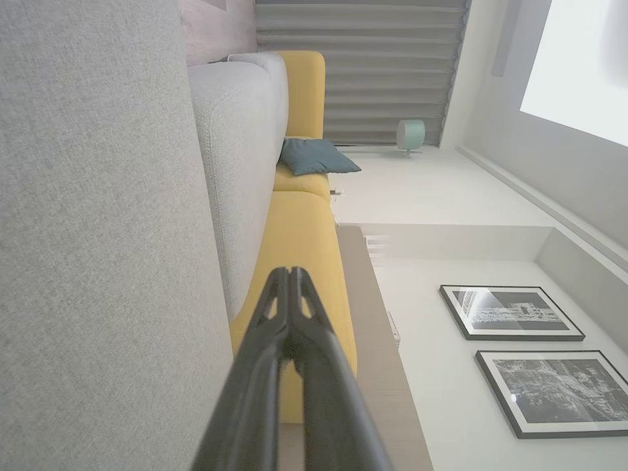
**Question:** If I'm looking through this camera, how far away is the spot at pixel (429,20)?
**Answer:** That's 10.8 feet.

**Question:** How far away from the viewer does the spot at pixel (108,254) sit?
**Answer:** I'd estimate 0.6 feet.

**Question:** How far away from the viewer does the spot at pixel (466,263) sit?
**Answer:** 7.5 feet, roughly.

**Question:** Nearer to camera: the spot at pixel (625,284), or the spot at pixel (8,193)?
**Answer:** I'd say the spot at pixel (8,193).

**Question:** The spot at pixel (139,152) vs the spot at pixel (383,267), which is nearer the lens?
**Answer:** Should be the spot at pixel (139,152).

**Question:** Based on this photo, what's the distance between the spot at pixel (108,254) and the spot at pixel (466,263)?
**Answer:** Around 7.9 feet, point to point.

